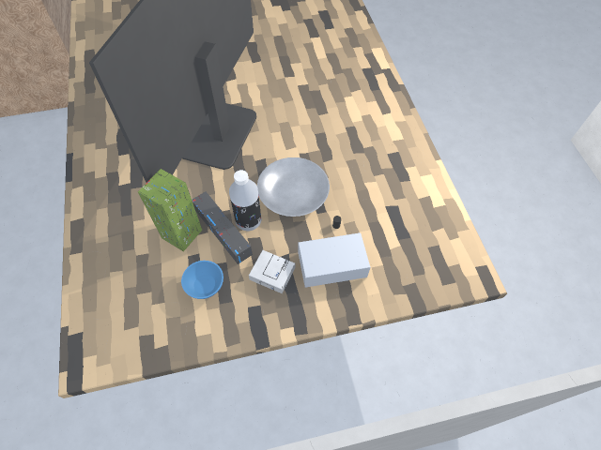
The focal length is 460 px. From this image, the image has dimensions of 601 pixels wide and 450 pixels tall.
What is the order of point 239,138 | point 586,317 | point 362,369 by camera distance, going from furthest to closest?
point 586,317
point 362,369
point 239,138

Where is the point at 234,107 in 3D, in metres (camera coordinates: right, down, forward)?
(-0.188, -0.334, 1.303)

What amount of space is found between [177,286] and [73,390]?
0.935 ft

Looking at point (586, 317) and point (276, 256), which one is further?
point (586, 317)

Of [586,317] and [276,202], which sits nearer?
[276,202]

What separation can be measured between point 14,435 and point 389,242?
139.5 cm

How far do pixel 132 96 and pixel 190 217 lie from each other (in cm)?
29.9

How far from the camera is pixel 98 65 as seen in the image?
2.326ft

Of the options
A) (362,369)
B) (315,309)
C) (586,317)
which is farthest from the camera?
(586,317)

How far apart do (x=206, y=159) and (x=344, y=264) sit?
47.5 centimetres

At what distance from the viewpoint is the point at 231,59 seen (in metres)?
1.215

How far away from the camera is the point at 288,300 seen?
1018mm

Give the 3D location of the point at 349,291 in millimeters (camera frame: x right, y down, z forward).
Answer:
(111, 149, 1031)

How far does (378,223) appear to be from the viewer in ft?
3.681

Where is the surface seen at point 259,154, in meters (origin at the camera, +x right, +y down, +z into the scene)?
(-0.109, -0.190, 1.229)

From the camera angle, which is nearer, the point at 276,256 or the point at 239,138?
the point at 276,256

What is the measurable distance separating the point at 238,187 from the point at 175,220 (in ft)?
0.494

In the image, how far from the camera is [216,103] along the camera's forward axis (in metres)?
1.128

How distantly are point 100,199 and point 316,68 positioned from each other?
2.407 feet

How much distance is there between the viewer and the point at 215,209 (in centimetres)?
108.6

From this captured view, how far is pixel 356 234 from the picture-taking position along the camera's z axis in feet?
3.421

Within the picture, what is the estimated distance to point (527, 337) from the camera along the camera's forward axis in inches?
66.94

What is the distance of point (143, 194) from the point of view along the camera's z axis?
0.923 metres
